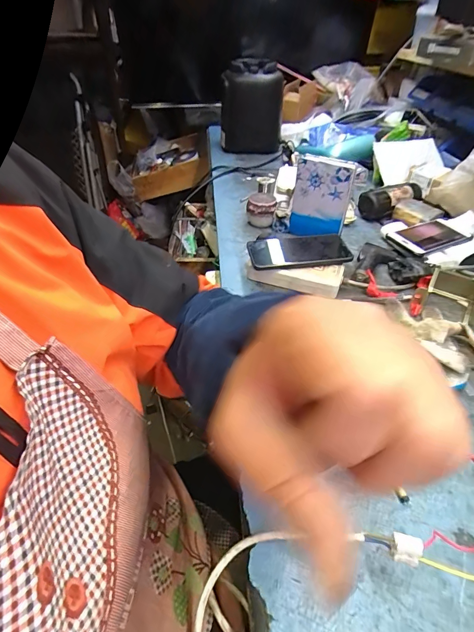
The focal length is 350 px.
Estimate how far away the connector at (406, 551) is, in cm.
25.7
